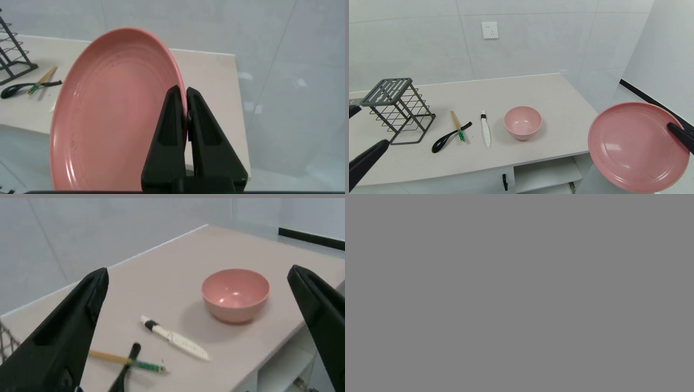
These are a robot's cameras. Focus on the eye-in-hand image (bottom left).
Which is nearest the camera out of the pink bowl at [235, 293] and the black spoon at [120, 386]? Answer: Going with the black spoon.
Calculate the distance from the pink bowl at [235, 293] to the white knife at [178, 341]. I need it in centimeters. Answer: Somewhere around 19.4 centimeters.
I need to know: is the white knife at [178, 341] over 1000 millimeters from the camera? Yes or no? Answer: No
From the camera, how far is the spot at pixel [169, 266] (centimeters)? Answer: Looks like 80.2 centimeters.
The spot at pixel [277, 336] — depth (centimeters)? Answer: Maybe 46.2 centimeters.
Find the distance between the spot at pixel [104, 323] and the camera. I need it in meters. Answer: 0.604 meters from the camera.
